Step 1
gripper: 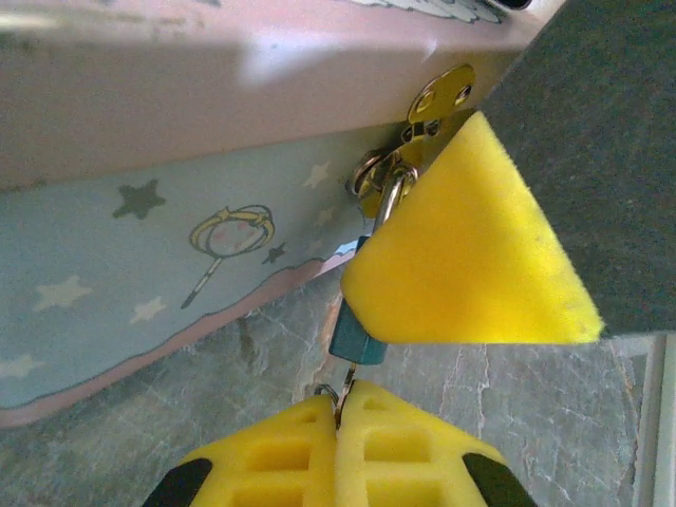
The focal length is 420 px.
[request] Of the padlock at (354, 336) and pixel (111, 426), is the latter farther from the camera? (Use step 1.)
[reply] yes
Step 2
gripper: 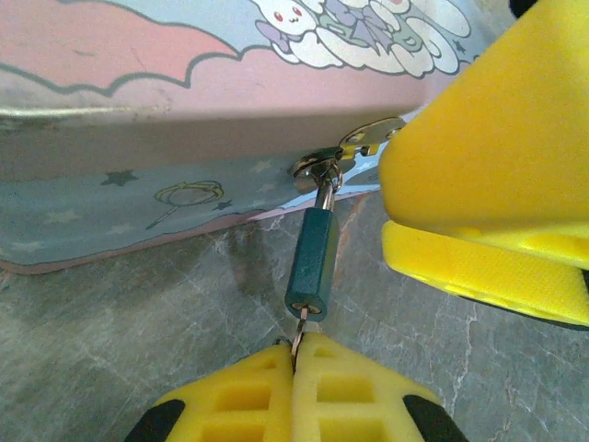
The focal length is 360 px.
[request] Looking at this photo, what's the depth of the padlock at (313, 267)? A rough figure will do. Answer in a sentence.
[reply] From the look of it, the padlock at (313, 267) is 9 cm from the camera.
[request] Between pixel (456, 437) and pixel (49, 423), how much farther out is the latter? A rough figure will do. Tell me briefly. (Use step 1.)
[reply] The extra depth of pixel (49, 423) over pixel (456, 437) is 4 cm.
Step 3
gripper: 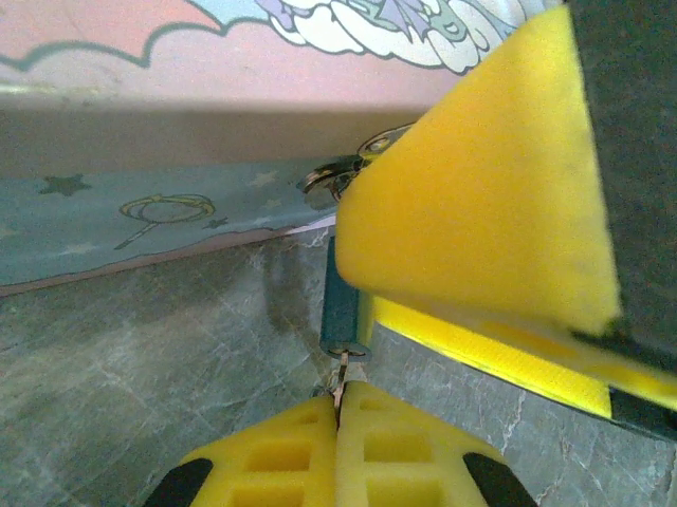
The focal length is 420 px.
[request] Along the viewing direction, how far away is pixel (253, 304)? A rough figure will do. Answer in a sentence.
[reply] From the look of it, pixel (253, 304) is 13 cm from the camera.
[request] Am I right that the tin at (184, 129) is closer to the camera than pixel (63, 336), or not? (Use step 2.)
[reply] yes
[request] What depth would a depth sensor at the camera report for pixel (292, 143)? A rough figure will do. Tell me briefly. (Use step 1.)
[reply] From the lens, pixel (292, 143) is about 7 cm away.
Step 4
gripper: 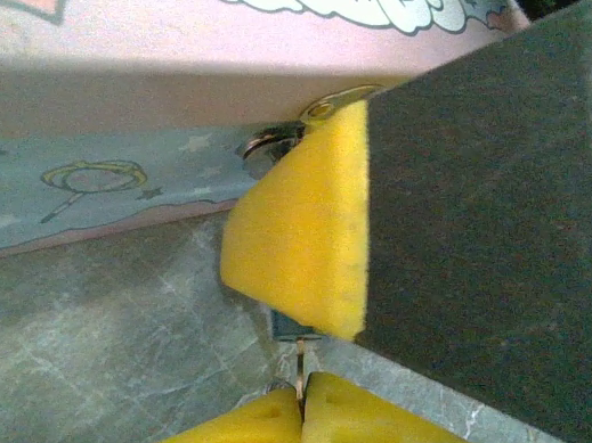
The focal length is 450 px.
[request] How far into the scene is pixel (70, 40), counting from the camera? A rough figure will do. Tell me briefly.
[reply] From the lens, pixel (70, 40) is about 5 cm away.
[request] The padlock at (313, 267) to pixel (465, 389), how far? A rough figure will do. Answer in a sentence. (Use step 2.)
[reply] Between the padlock at (313, 267) and pixel (465, 389), the distance is 12 cm.
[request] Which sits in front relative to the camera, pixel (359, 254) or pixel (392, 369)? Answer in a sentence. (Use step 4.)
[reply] Comparing how far pixel (359, 254) and pixel (392, 369) are from the camera, the nearer is pixel (359, 254).
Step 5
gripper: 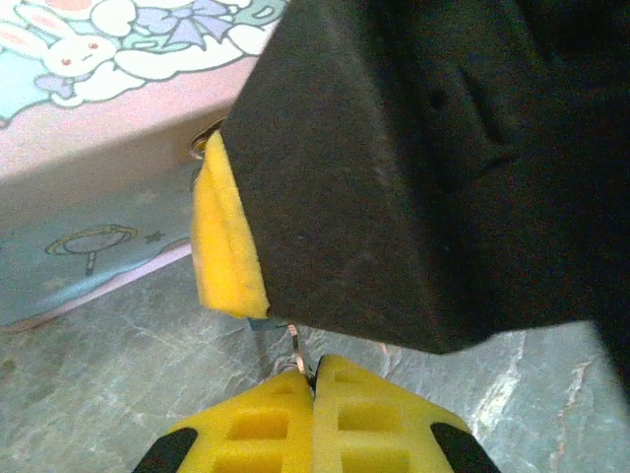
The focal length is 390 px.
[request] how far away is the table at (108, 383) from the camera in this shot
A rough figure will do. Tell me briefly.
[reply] The table at (108, 383) sits 12 cm from the camera.
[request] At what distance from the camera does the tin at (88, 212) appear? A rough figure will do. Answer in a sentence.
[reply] Measured from the camera, the tin at (88, 212) is 9 cm away.
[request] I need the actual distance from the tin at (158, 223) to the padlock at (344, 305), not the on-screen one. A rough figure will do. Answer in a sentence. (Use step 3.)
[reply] The real-world distance between the tin at (158, 223) and the padlock at (344, 305) is approximately 4 cm.
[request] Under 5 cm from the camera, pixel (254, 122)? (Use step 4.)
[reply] no
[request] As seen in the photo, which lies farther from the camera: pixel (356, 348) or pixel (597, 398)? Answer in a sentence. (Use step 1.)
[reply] In terms of distance to the camera, between pixel (356, 348) and pixel (597, 398) the larger belongs to pixel (597, 398).
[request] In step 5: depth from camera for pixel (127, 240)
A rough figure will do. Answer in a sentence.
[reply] The estimated depth of pixel (127, 240) from the camera is 11 cm.
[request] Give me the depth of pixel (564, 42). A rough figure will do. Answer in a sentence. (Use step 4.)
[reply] Relative to the camera, pixel (564, 42) sits at a depth of 5 cm.
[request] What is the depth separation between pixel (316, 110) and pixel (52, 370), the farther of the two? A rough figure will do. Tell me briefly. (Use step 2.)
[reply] The extra depth of pixel (52, 370) over pixel (316, 110) is 2 cm.
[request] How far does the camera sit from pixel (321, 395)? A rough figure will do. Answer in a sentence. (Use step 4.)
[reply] From where the picture was taken, pixel (321, 395) is about 8 cm away.
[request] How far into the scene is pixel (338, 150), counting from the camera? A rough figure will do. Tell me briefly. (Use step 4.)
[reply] From the lens, pixel (338, 150) is about 7 cm away.
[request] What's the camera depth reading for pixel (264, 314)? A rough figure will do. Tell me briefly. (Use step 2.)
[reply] Pixel (264, 314) sits 13 cm from the camera.
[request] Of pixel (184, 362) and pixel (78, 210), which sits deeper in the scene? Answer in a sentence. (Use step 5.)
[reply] Of pixel (184, 362) and pixel (78, 210), the one farther from the camera is pixel (184, 362).
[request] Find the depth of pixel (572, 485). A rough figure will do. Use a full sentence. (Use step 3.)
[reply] The distance from the camera to pixel (572, 485) comes out to 18 cm.
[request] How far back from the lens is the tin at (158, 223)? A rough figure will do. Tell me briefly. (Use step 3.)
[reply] The tin at (158, 223) sits 8 cm from the camera.
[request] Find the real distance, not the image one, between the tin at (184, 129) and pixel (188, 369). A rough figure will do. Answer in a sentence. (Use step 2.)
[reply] The straight-line distance between the tin at (184, 129) and pixel (188, 369) is 8 cm.
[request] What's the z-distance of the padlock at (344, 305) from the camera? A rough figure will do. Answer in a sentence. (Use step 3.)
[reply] From where the picture was taken, the padlock at (344, 305) is about 10 cm away.
